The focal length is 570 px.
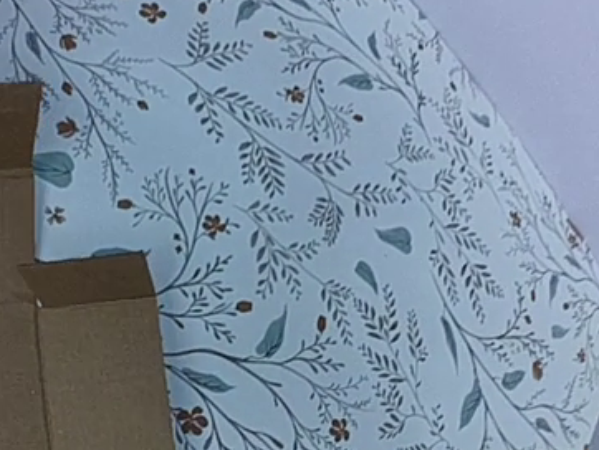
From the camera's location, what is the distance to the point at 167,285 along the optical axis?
0.29 metres

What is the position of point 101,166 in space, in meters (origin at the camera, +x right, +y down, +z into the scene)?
(-0.104, -0.032, 0.286)

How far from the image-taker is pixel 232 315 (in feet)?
0.99

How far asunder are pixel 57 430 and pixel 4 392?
0.101 ft

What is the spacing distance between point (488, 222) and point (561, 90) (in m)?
0.14

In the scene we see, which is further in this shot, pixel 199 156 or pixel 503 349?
pixel 503 349

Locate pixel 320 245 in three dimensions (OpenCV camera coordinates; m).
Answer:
(0.013, 0.013, 0.344)

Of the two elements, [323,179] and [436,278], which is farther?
[436,278]

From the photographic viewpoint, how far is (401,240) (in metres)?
0.38

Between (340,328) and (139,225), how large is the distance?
0.13m

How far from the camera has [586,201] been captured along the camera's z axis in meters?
0.49

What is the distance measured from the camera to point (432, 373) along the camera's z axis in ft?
1.19

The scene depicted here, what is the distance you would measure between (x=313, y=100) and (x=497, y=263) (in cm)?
19.3

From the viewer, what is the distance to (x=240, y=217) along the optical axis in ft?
1.05

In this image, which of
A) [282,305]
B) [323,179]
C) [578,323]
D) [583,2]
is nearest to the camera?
[282,305]

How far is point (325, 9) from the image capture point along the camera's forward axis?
1.349 ft

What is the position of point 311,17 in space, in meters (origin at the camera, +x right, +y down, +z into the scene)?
(0.010, -0.154, 0.401)

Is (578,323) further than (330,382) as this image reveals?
Yes

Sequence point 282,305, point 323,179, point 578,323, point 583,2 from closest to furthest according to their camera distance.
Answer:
point 282,305, point 323,179, point 583,2, point 578,323

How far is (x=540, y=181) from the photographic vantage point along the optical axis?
0.50m

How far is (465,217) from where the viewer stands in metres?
0.42

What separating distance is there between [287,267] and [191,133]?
0.314 ft

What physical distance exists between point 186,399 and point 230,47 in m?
0.22
